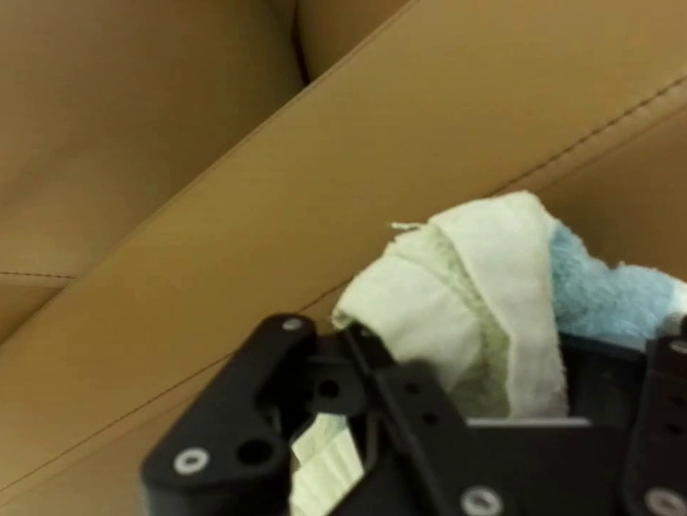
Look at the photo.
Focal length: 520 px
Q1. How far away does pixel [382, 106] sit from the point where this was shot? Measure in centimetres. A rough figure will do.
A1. That's 19 centimetres.

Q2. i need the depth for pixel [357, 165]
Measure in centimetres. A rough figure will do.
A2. Approximately 19 centimetres.

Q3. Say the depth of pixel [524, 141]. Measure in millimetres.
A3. Depth: 148 millimetres.

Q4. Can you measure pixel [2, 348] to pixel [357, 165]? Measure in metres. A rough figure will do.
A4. About 0.26 metres, straight-line.

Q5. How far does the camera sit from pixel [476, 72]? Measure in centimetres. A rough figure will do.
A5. About 17 centimetres.

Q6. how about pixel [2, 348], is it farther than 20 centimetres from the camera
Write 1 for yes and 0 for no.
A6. 1

